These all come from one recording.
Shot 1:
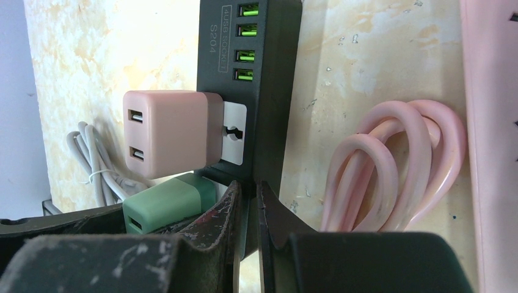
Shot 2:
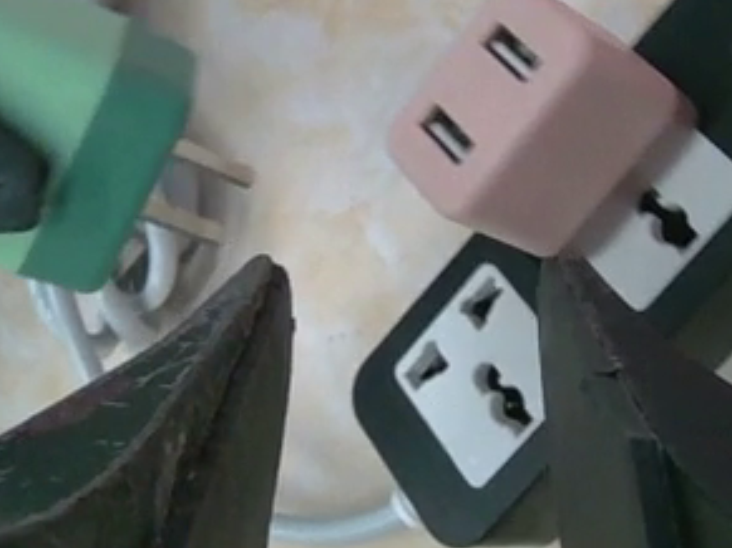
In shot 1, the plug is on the left.
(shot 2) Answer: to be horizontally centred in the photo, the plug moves left.
